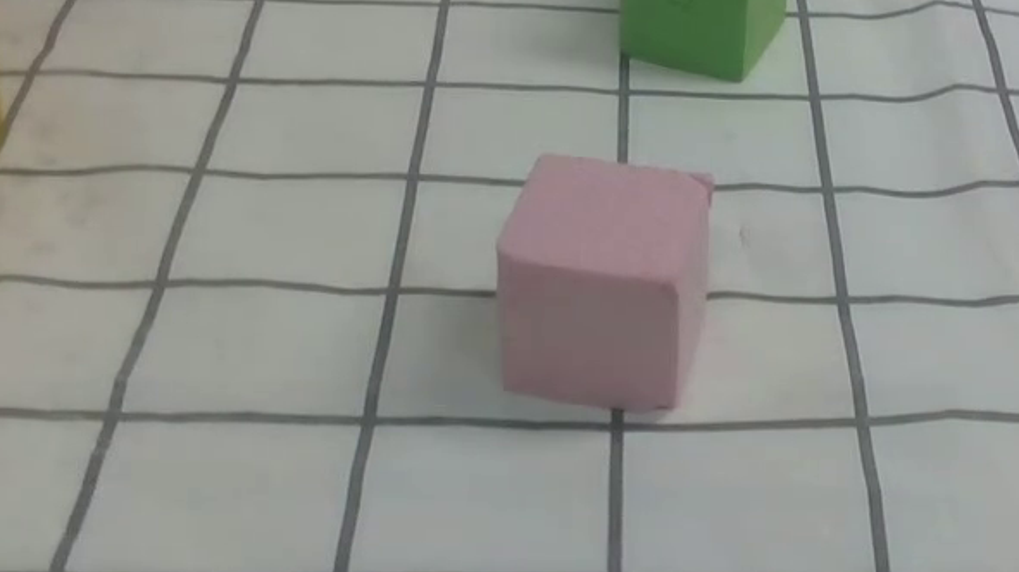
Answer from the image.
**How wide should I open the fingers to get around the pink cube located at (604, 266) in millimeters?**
about 39 millimeters

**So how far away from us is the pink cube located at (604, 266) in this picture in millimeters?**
about 285 millimeters

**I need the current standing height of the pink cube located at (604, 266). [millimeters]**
about 32 millimeters

